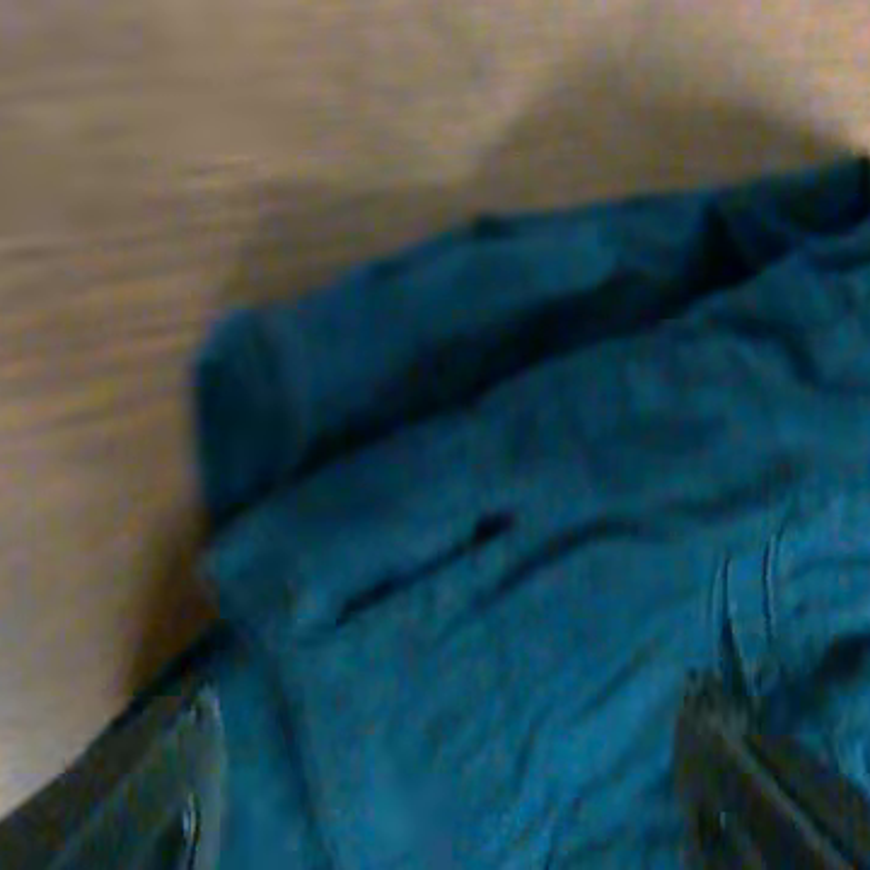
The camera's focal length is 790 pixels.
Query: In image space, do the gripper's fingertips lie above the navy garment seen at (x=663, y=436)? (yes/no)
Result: no
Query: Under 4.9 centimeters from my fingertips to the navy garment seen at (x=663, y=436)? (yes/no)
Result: no
